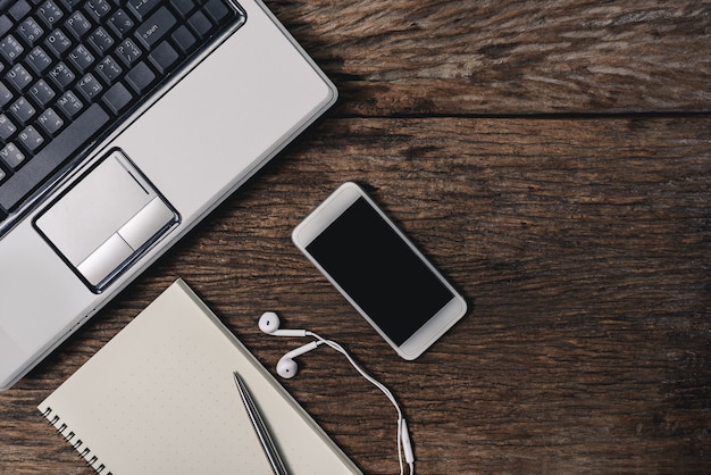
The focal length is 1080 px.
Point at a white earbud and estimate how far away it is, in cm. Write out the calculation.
Position in the image: (274, 326)
Edges: (259, 319), (307, 335)
Size in pixels = √((307 - 259)² + (335 - 319)²) = 51 px
Real size ≈ 3.8 cm
Depth = focal length × real size / size in pixels = 1080 × 3.8 / 51 = 80.5 cm
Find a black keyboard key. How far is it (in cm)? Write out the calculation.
Position in the image: (156, 27)
Edges: (141, 43), (170, 13)
Size in pixels = √((170 - 141)² + (43 - 13)²) = 42 px
Real size ≈ 3.0 cm
Depth = focal length × real size / size in pixels = 1080 × 3.0 / 42 = 77.1 cm
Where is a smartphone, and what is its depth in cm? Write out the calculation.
Position in the image: (378, 271)
Edges: (317, 207), (440, 334)
Size in pixels = √((440 - 317)² + (334 - 207)²) = 177 px
Real size ≈ 13.4 cm
Depth = focal length × real size / size in pixels = 1080 × 13.4 / 177 = 81.8 cm
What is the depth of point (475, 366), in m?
0.832
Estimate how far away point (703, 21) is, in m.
0.813
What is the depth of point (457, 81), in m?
0.821
